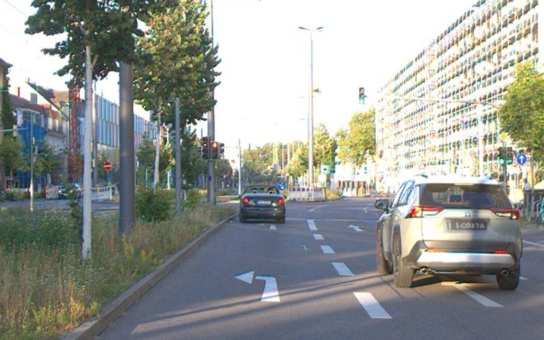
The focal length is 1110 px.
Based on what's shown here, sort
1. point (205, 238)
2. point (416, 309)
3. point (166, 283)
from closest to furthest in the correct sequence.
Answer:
point (416, 309)
point (166, 283)
point (205, 238)

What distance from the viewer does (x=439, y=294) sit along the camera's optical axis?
15843 mm

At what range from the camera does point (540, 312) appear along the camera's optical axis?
13.7 meters

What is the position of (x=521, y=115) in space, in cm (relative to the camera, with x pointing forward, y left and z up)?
(4669, -1055, 218)

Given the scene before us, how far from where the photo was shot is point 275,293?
15507 millimetres

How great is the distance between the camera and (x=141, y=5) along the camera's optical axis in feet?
63.0

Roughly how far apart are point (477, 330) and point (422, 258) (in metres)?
3.53

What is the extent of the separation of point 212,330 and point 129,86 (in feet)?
41.4

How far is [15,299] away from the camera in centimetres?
1203

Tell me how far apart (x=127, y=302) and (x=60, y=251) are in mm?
4159

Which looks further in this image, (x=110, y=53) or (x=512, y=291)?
(x=110, y=53)

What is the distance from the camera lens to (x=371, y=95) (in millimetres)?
54361

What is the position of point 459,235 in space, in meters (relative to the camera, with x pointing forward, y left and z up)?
(15.42, -2.62, -0.87)

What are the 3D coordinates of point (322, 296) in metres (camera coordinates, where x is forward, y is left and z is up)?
(15.35, -0.70, -1.67)

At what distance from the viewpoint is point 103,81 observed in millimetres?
19152

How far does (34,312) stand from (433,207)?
638 cm

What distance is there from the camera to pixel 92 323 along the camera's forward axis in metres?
11.0

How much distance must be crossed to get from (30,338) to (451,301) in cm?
691

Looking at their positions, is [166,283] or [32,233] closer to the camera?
[166,283]

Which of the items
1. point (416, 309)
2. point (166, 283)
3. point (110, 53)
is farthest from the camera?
point (110, 53)

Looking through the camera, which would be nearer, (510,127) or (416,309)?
(416,309)

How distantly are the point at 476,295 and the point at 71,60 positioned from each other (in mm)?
7997

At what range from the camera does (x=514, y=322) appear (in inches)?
501
